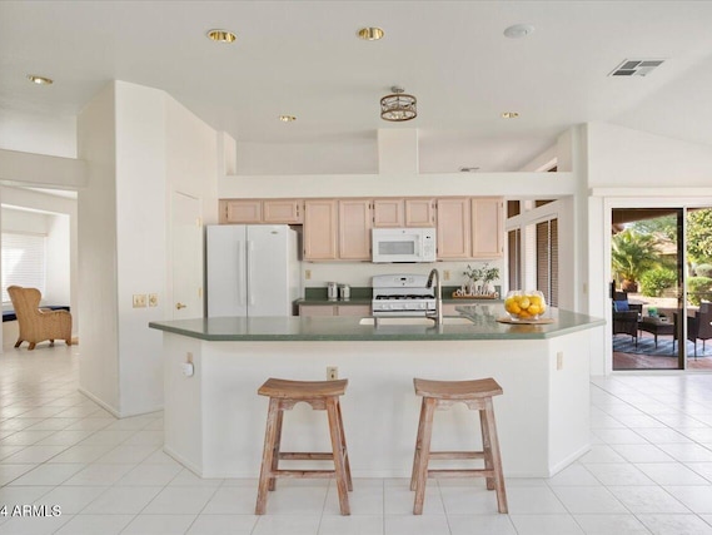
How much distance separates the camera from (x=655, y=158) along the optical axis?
16.3 feet

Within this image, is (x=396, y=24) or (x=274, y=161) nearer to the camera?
(x=396, y=24)

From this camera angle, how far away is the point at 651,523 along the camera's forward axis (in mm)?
2191

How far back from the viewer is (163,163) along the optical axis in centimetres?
425

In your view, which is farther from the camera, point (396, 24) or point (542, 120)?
point (542, 120)

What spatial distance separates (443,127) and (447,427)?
11.5 ft

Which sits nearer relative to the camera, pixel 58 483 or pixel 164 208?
pixel 58 483

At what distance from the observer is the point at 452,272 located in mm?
5969

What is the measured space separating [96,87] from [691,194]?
5.93m

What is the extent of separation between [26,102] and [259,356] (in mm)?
3656

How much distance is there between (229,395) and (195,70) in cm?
256

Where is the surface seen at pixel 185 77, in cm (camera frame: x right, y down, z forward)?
(-140, -156, 387)

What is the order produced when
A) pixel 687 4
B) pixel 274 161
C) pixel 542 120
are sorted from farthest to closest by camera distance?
pixel 274 161, pixel 542 120, pixel 687 4

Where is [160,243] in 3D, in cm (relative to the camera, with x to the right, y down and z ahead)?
(-174, -21, 422)

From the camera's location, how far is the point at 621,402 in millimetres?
4121

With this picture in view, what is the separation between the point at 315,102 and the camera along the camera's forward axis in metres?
4.42

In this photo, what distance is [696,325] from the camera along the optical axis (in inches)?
201

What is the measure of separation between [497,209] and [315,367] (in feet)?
11.6

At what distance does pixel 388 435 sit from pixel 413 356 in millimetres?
498

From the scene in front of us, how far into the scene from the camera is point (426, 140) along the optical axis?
18.9ft

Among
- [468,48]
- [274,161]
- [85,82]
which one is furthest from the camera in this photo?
[274,161]

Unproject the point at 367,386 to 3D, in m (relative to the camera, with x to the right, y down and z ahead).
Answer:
(0.07, 0.71, 2.79)

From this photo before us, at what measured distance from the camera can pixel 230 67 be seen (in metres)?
3.67
